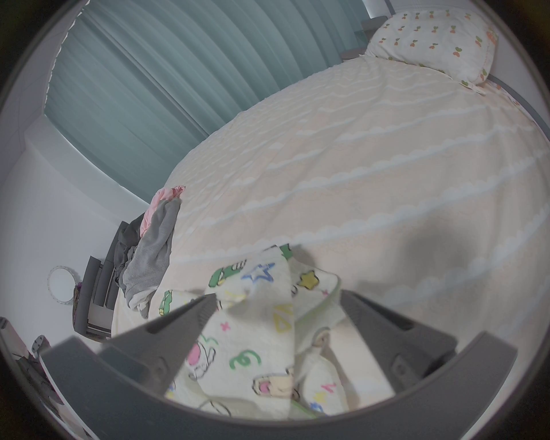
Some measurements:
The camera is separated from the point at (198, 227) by 0.315 m.
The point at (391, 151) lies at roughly 0.160 m from the camera.
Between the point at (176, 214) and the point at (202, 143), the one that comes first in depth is the point at (176, 214).
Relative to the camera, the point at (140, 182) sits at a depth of 1.586 m.
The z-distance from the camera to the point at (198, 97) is 0.920 m.
